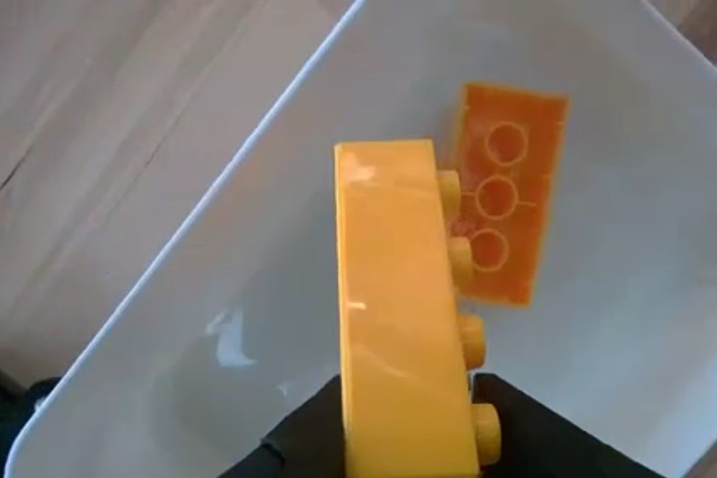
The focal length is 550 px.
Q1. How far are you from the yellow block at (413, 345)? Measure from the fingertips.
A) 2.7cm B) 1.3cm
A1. A

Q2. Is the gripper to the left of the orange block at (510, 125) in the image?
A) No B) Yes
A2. B

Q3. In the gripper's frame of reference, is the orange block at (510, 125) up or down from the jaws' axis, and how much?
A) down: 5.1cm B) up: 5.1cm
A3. B

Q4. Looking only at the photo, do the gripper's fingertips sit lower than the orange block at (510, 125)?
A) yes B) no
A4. A

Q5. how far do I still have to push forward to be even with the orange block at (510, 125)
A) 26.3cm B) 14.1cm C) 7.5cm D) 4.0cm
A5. C

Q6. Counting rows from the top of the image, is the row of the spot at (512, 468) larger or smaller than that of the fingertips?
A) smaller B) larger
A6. B

